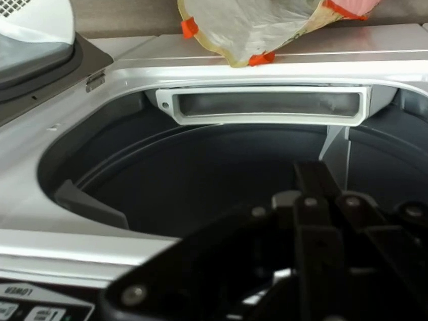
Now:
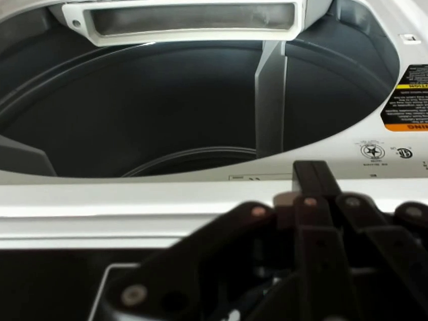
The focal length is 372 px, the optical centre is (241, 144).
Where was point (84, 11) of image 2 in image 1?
[173, 96]
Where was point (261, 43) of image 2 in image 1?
[325, 127]
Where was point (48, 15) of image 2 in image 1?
[143, 98]
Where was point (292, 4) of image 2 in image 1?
[357, 94]
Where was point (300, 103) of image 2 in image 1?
[362, 186]
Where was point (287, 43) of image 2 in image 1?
[351, 128]
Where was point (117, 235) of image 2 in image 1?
hidden
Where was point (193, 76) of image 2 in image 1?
[259, 154]
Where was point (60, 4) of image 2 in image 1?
[154, 89]
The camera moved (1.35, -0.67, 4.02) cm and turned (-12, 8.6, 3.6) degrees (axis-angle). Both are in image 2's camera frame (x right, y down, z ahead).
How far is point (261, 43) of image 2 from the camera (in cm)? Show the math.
In image 1: (325, 127)
Lens distortion: small
With the camera's turn undone = (325, 127) rotated by (12, -8.6, -3.6) degrees = (266, 45)
Parallax in x = 266 - 261 = 5 px, too small to triangulate
Depth by eye ≈ 77.1 cm
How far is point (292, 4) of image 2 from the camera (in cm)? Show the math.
In image 1: (357, 94)
Lens distortion: small
With the camera's turn undone = (357, 94) rotated by (12, -8.6, -3.6) degrees = (296, 9)
Parallax in y = 9 - 4 = 5 px, too small to triangulate
Depth by eye ≈ 62.0 cm
